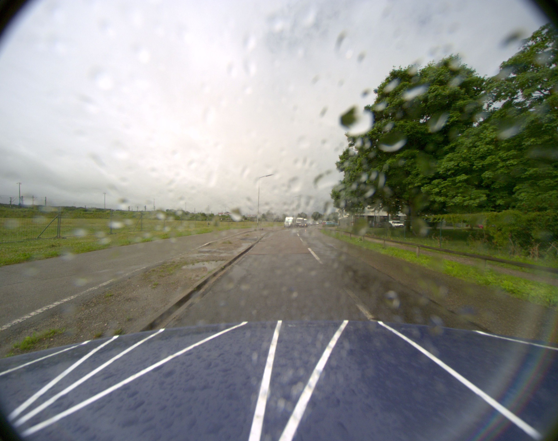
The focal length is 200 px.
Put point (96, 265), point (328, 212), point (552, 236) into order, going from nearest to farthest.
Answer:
point (96, 265)
point (552, 236)
point (328, 212)

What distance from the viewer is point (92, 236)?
14.5 metres

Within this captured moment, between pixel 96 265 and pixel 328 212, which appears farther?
pixel 328 212

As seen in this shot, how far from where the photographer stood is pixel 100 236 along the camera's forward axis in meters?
14.1

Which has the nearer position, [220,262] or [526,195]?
[220,262]

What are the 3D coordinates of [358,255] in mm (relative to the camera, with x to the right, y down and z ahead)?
(3692, 1523, 9222)

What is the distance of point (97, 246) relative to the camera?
9.50 metres

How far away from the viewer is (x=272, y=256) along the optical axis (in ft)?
30.3

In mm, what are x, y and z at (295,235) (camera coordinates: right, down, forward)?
(1639, 1360, 21013)

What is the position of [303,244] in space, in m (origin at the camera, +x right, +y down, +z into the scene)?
(1.56, 1.44, 12.93)

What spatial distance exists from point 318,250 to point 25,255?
12.1 m

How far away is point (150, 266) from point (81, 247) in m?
5.43

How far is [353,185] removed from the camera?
812 inches

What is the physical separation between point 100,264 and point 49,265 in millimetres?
1294

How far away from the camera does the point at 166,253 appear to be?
29.6ft

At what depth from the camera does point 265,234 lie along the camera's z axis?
22322 millimetres

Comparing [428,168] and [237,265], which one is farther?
[428,168]

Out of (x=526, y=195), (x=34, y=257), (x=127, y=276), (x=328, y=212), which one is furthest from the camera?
(x=328, y=212)

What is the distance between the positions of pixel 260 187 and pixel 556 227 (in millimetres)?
27497

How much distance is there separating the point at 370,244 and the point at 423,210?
59.9 feet

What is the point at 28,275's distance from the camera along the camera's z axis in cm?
507

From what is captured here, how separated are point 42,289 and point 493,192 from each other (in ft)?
57.7

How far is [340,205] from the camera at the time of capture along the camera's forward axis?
75.8 ft
